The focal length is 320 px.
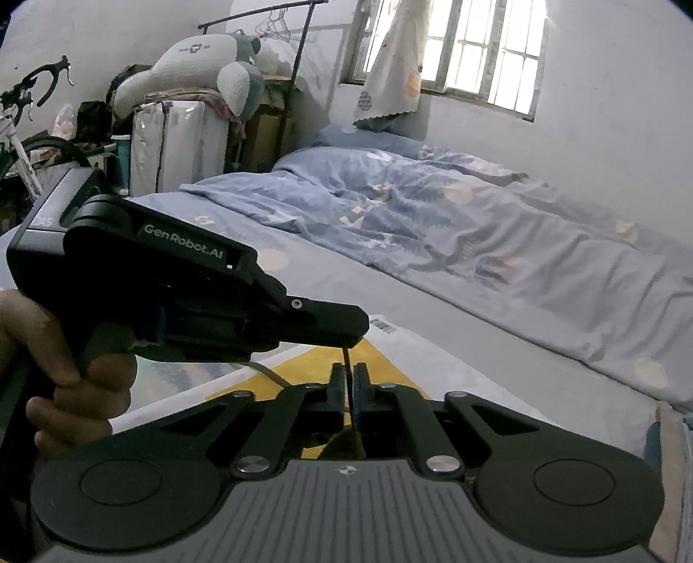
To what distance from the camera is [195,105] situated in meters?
1.028

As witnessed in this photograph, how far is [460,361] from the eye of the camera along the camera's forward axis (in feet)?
1.252

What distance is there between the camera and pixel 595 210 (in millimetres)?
823

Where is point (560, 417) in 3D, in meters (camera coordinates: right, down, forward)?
(0.289, 0.168, 0.345)

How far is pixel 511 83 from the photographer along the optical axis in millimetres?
1091

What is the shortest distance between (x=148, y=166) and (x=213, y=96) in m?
0.397

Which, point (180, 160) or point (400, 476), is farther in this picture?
point (180, 160)

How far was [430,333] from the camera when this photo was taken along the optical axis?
46.9cm

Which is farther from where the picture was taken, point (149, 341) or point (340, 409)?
point (149, 341)

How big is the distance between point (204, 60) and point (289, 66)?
21.34 inches

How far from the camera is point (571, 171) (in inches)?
38.07

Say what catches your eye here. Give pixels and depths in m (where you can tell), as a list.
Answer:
- blue patterned duvet [454,234]: 0.749 m
- bag [389,346]: 0.378 m
- thin dark lace [347,360]
- bicycle [24,164]
- window [485,56]

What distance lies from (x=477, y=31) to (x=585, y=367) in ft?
4.996

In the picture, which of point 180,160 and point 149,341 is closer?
point 149,341

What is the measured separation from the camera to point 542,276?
25.90 inches

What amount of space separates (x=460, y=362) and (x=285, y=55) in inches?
72.41

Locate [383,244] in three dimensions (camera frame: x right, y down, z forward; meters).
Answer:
(0.083, -0.112, 0.730)

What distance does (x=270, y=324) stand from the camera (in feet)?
0.489
